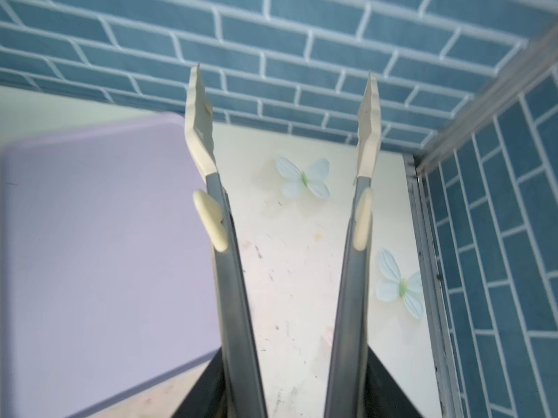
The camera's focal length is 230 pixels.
Query: Is the spot at pixel x=379, y=353 more remote from the camera than the spot at pixel x=137, y=161? Yes or no?
Result: no
Query: How far is the spot at pixel x=495, y=400 from the spot at pixel x=379, y=353? A rough figure will do. Answer in a sentence.
Result: My estimate is 168mm.
Query: What's the depth to the spot at pixel x=490, y=22? A rough figure will do. Answer in a sentence.
Result: It's about 297mm away.
Query: Tell me the distance from the camera to the spot at pixel x=449, y=393. A rough figure will do. Tell me briefly.
Result: About 352mm from the camera.
Query: Say how far the spot at pixel x=137, y=161 is from the spot at pixel x=490, y=22. A rough figure will do. Answer in a sentence.
Result: It's about 532mm.
Query: What's the distance from my viewpoint to the spot at pixel x=133, y=214? A rough figure will do. Tell me briefly.
Result: 365mm.
